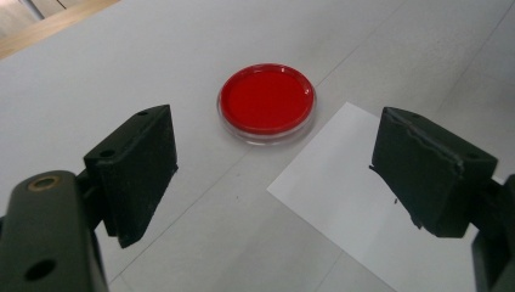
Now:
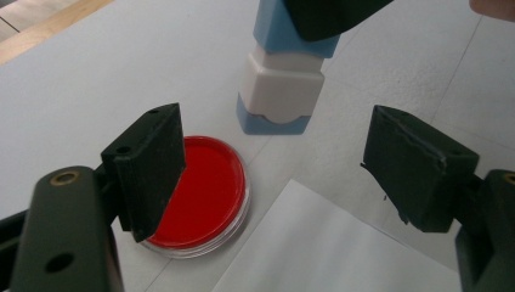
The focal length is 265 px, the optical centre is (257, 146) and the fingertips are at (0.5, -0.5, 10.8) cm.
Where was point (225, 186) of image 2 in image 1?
[291, 100]
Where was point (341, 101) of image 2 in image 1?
[388, 52]
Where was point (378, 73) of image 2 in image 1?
[420, 34]
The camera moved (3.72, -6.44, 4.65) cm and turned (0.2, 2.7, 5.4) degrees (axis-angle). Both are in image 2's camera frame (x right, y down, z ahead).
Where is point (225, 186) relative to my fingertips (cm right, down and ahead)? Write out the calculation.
In image 1: (291, 100)
Lens distortion: small
Corrected for the turn = (291, 100) rotated by (-0.2, -2.7, -5.4) degrees = (274, 99)
Disparity in y = 99 - 186 = -87 px
Pixels from centre = 99 - 146 = -47 px
Depth = (focal length * move down - pixels from centre * move ahead) / disparity = (265 * (-6.44) - (-47) * 4.65) / (-87) = (-1706.6 - (-218.55)) / (-87) = -1488.05 / (-87) = 17.1 cm
Right of the camera = (x - centre x) * depth / focal length = (225 - 257) * 17.1 / 265 = -2.1 cm
Down from the camera = (y - centre y) * depth / focal length = (186 - 146) * 17.1 / 265 = 2.6 cm
Offset = (right, down, depth) - fingertips = (-2.1, 2.6, 17.1) - (0.5, -0.5, 10.8) = (-2.6, 3.1, 6.3) cm
Between the fingers? no
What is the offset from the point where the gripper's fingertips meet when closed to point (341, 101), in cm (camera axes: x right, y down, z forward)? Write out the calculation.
In image 1: (388, 52)
Lens distortion: small
Corrected for the turn = (388, 52) rotated by (-0.2, -2.7, -5.4) degrees = (364, 44)
Disparity in y = 44 - 101 = -57 px
Pixels from centre = 44 - 146 = -102 px
Depth = (focal length * move down - pixels from centre * move ahead) / disparity = (265 * (-6.44) - (-102) * 4.65) / (-57) = (-1706.6 - (-474.3)) / (-57) = -1232.3 / (-57) = 21.6 cm
Right of the camera = (x - centre x) * depth / focal length = (341 - 257) * 21.6 / 265 = 6.8 cm
Down from the camera = (y - centre y) * depth / focal length = (101 - 146) * 21.6 / 265 = -3.7 cm
Offset = (right, down, depth) - fingertips = (6.8, -3.7, 21.6) - (0.5, -0.5, 10.8) = (6.3, -3.2, 10.8) cm
Between the fingers? no
